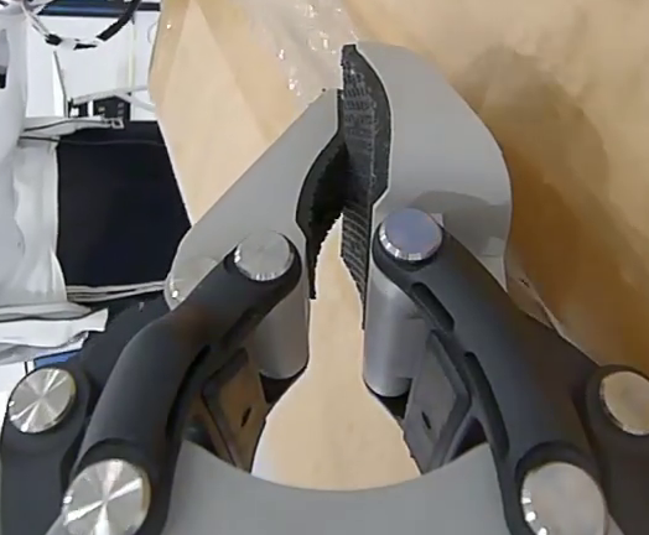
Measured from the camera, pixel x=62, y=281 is 83 centimetres away.
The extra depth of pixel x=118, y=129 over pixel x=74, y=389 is 79 centimetres.
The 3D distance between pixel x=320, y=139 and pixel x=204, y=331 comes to 4 centimetres.
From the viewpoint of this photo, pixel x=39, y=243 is 80 centimetres away.
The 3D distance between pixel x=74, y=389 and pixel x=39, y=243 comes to 80 centimetres.
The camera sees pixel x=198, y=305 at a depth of 8 centimetres.
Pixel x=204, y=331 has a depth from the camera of 8 centimetres.
